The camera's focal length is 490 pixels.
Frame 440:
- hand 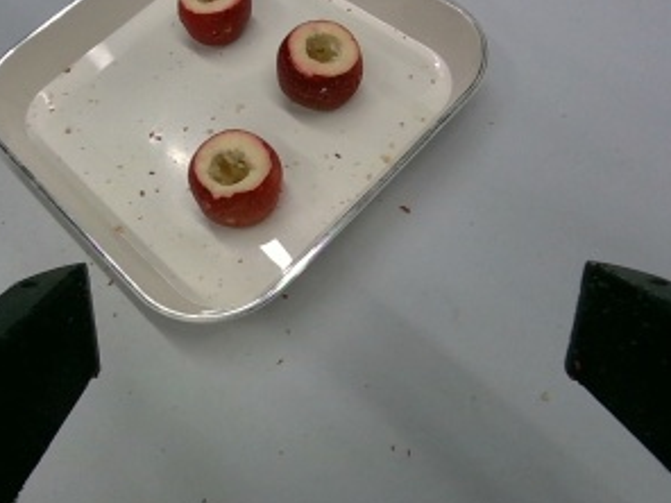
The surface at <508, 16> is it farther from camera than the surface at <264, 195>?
Yes
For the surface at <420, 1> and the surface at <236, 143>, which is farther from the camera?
surface at <420, 1>
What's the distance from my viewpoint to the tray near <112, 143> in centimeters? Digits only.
18.2
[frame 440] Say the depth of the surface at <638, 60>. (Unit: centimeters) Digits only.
19.4
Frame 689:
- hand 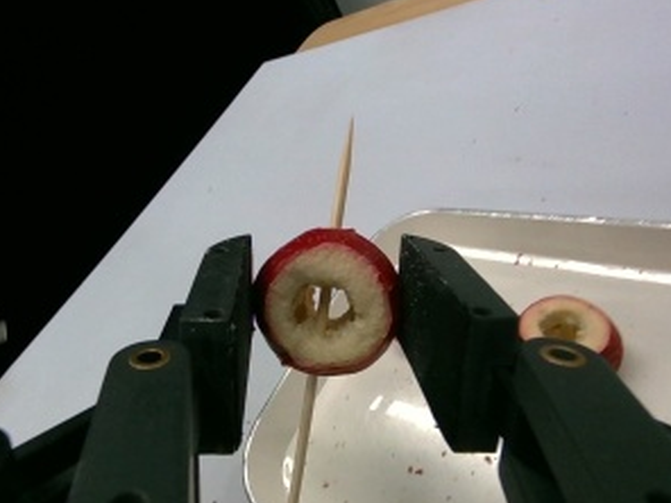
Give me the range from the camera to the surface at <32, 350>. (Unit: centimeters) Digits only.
44.0
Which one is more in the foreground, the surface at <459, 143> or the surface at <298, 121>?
surface at <459, 143>
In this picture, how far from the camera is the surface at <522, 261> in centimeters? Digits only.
21.2
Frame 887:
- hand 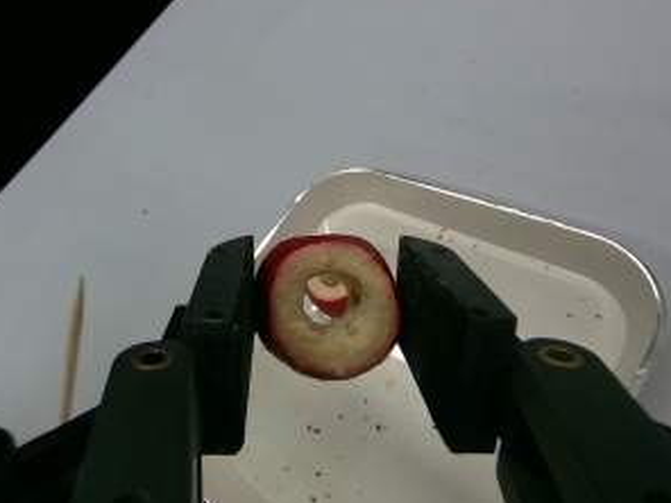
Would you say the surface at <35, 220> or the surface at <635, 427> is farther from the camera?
surface at <35, 220>
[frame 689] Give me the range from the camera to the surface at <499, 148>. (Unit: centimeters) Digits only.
26.8
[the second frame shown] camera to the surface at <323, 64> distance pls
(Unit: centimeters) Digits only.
48.5
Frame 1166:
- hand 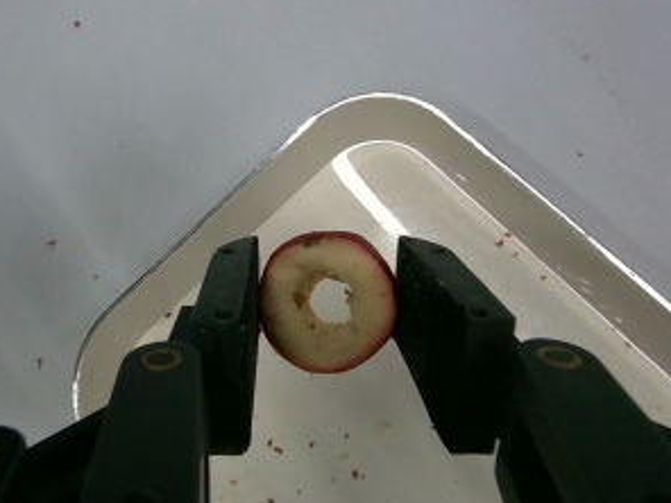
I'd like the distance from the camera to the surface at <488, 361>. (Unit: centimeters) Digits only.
7.3
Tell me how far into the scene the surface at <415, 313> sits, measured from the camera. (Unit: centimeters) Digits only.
9.0
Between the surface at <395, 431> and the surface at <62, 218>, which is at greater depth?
surface at <62, 218>
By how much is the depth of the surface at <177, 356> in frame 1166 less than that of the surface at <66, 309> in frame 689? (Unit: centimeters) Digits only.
39.0
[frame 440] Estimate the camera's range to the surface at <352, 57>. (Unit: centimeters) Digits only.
17.0
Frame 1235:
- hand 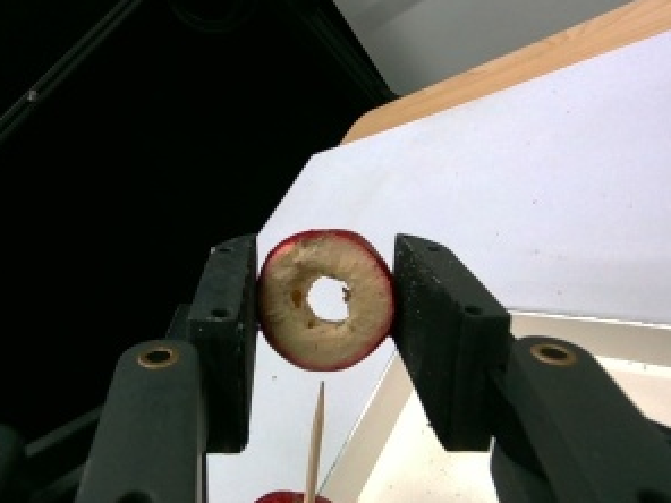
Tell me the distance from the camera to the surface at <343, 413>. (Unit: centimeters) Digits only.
29.6
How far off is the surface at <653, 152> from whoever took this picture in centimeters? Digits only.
27.0
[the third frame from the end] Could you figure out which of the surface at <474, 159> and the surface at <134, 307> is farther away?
surface at <134, 307>
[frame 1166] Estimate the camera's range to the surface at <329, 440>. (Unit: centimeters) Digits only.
15.1
